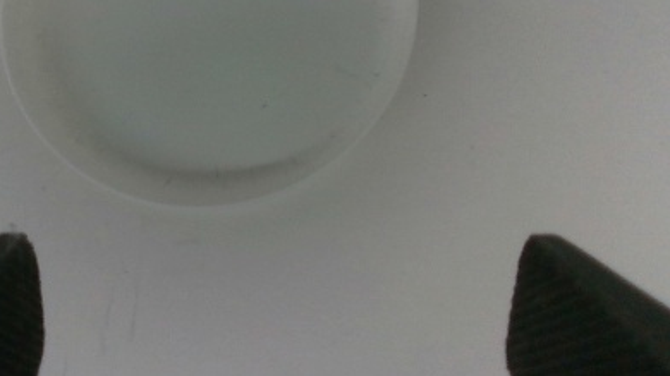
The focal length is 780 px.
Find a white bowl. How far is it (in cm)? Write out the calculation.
Pixel: (210, 11)
Edges: (2, 12), (416, 12)
Apparent size = 416 − 2 = 414 px
Real size ≈ 19.5 cm
Depth = focal length × real size ÷ apparent size = 780 × 19.5 ÷ 414 = 36.7 cm
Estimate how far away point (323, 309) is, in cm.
32.9
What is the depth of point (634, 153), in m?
0.338
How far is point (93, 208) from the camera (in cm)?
34.8
